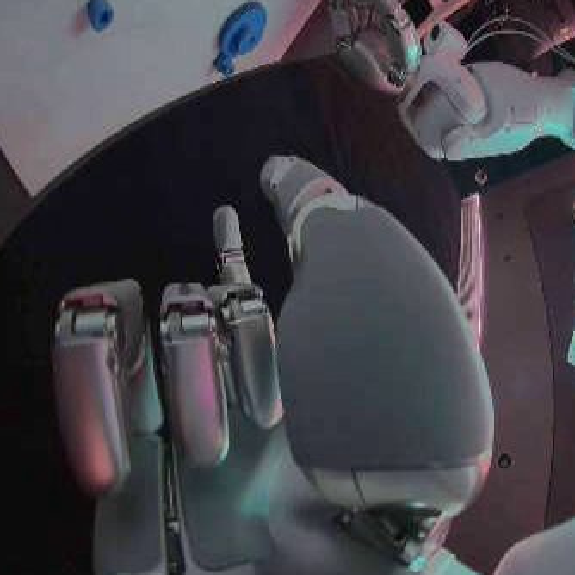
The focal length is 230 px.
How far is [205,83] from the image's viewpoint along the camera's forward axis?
9.17 inches

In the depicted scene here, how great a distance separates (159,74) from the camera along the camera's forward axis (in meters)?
0.16

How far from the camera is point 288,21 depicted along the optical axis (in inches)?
8.92

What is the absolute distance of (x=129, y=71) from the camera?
0.13 m

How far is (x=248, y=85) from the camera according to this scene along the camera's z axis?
28.8 cm

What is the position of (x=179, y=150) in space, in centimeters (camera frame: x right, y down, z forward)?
(-12.6, -12.5, 23.2)

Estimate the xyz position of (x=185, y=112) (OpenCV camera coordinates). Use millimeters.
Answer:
(-124, -165, 228)

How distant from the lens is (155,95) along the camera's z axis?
0.18 metres

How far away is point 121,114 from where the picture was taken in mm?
160

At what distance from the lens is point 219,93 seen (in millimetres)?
256

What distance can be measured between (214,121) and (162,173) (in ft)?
0.30

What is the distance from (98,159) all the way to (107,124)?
0.03 m

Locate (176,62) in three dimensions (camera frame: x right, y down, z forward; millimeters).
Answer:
(-108, -170, 163)

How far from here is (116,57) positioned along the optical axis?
10.5 centimetres

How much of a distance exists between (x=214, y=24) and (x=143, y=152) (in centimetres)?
12.9
